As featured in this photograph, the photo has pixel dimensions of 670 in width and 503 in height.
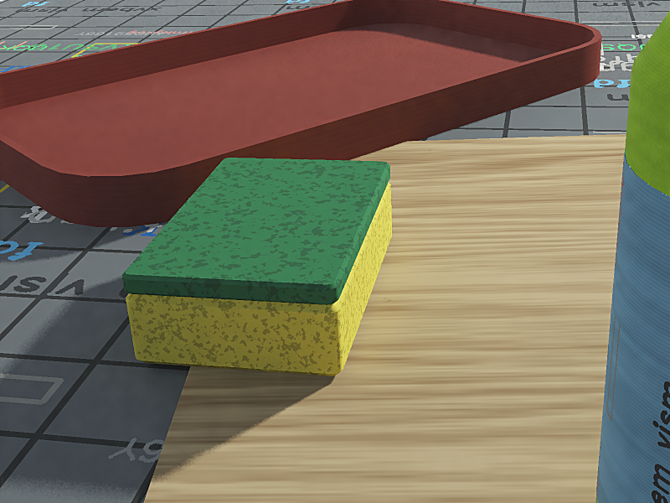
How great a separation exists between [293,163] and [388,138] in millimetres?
102

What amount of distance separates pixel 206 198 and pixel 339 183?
0.04 m

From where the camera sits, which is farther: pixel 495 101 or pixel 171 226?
pixel 495 101

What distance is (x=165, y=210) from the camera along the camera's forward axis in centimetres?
36.4

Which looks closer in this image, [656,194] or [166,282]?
[656,194]

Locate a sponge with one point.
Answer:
(264, 267)

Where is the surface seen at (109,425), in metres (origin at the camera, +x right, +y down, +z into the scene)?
(-0.058, 0.045, 0.248)

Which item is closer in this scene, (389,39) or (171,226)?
(171,226)

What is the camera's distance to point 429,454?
22.8 centimetres

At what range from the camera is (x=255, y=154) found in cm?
38.0

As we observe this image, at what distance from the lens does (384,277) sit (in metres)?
0.31

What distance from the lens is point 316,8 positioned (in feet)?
2.01

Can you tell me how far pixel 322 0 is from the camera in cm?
73.6

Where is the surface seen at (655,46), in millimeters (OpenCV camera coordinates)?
(49, -31, 148)

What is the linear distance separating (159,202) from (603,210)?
0.17m

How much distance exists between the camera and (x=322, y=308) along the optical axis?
0.25 meters

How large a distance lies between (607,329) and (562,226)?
71 mm

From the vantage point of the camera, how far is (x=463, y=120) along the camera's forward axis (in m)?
0.45
